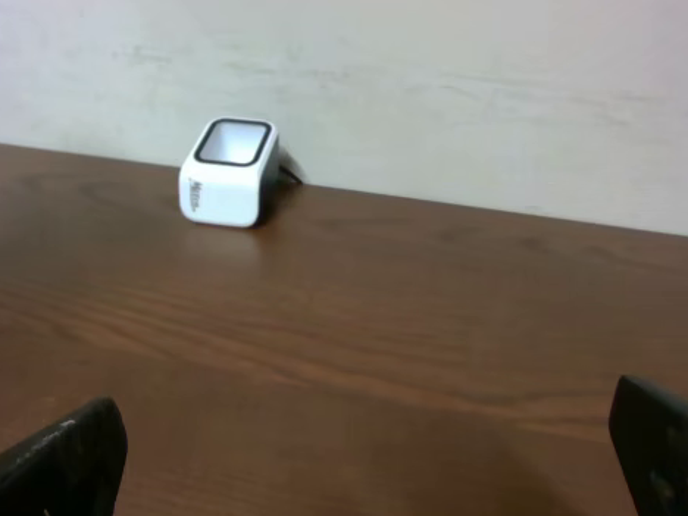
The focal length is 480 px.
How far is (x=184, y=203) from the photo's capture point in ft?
1.682

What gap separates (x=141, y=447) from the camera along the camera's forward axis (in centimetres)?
28.1

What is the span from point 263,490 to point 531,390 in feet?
0.633

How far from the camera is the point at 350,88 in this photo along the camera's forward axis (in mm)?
561

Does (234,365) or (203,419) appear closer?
(203,419)

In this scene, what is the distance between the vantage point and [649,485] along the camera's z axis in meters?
0.082

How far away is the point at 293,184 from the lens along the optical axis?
0.629 m

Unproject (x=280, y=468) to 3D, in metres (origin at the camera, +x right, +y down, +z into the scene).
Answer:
(-0.036, 0.120, 0.273)

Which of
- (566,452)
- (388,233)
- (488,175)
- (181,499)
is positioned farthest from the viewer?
(488,175)

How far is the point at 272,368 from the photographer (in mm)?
341

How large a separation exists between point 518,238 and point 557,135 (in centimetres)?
12.7

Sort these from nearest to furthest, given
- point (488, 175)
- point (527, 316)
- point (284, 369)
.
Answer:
point (284, 369), point (527, 316), point (488, 175)

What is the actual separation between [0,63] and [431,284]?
0.649 m

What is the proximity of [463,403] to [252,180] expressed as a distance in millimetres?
303

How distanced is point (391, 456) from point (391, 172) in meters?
0.389

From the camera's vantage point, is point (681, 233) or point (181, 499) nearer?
point (181, 499)

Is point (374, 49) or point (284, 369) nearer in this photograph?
point (284, 369)

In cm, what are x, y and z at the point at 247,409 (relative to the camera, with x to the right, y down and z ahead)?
(-6.2, 9.8, 30.9)

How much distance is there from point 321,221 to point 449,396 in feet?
0.895

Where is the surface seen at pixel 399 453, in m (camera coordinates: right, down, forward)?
(0.033, 0.117, 0.285)

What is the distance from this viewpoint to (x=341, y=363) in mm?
349

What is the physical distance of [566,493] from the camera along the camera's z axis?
0.266 meters

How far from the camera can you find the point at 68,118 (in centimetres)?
66.6
